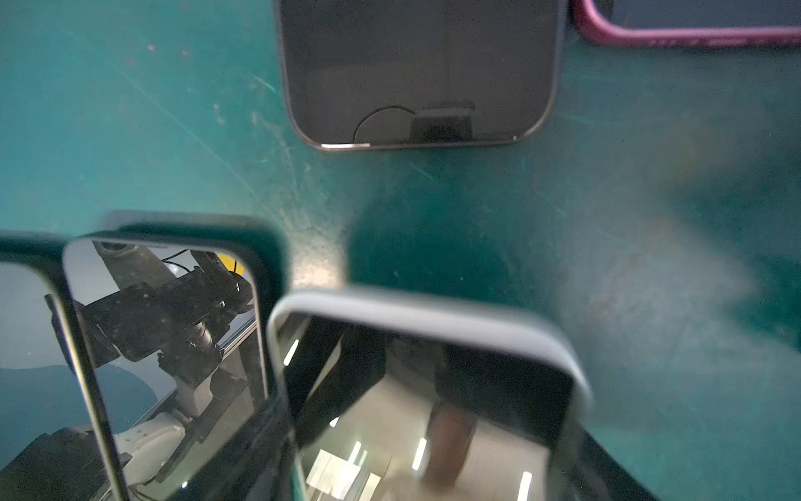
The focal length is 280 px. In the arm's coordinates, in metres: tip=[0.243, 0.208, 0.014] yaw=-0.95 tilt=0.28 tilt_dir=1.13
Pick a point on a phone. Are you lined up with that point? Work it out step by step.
Phone: at (413, 74)
Spot straight below the gripper: (401, 375)
Error right in the picture ≈ 0.004 m
Error up in the picture ≈ 0.092 m
Picture right, in the arm's axes = (cos(yaw), sin(yaw)) = (cos(-0.95), sin(-0.95)) = (0.582, -0.813)
Picture up, in the arm's axes = (-sin(yaw), cos(yaw)) = (0.813, 0.582)
Move = error right × picture right + error up × picture up = 0.004 × (0.582, -0.813) + 0.092 × (0.813, 0.582) = (0.077, 0.050) m
New position = tip + move = (0.243, 0.208) + (0.077, 0.050) = (0.320, 0.258) m
Distance to move = √(0.077² + 0.050²) = 0.092 m
Lined up (within 0.02 m)? 0.092 ≥ 0.02, so no
